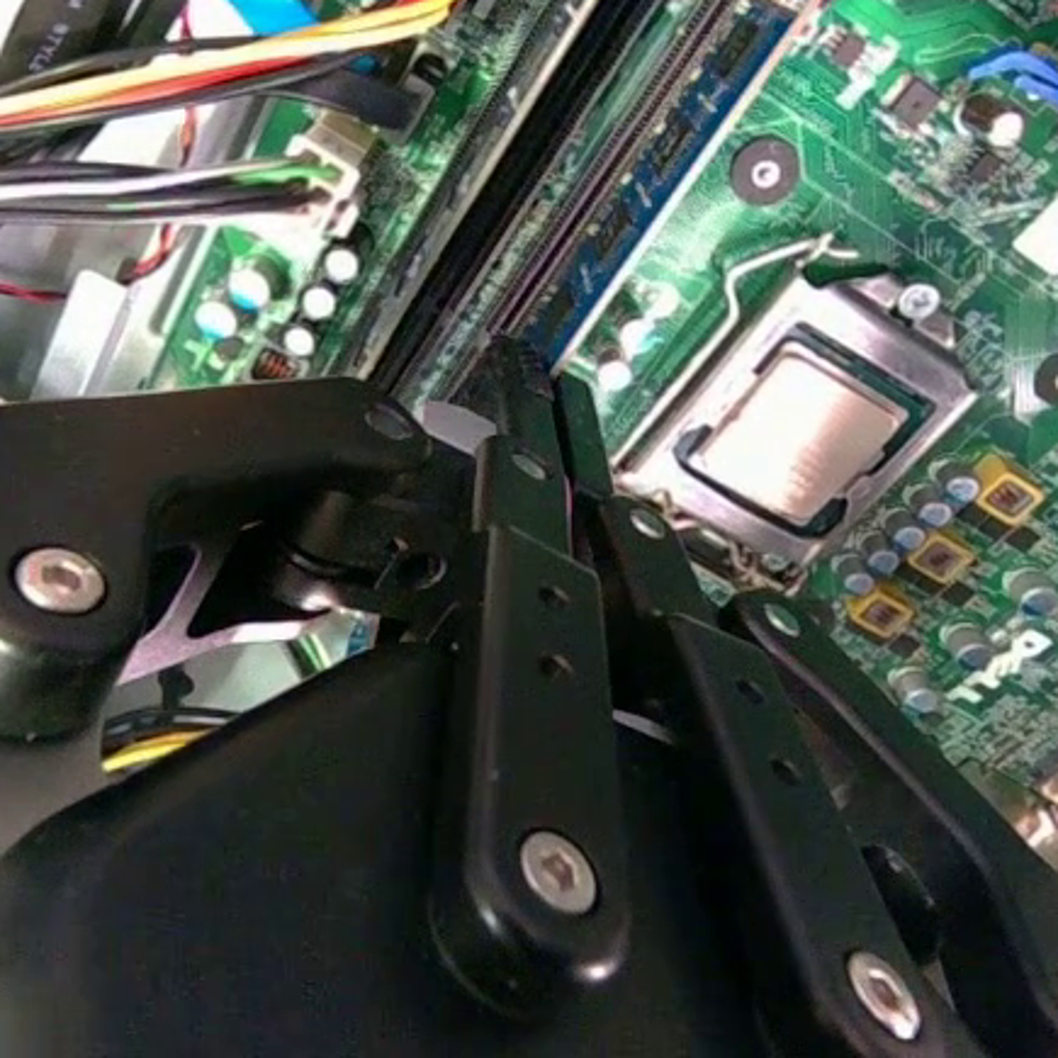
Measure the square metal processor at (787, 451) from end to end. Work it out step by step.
Physical span ≈ 3.2 cm
Opposite edges: (751, 502), (843, 373)
Apparent span = √((843 − 751)² + (502 − 373)²) = 158 px
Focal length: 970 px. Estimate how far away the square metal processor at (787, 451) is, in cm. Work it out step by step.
Distance = focal length × physical span ÷ apparent span = 970 × 3.2 ÷ 158 = 19.6 cm
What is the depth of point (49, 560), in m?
0.075
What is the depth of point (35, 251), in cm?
20.5
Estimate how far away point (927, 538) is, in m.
0.201
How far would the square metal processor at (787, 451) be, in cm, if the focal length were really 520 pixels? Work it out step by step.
Distance = focal length × physical span ÷ apparent span = 520 × 3.2 ÷ 158 = 10.5 cm
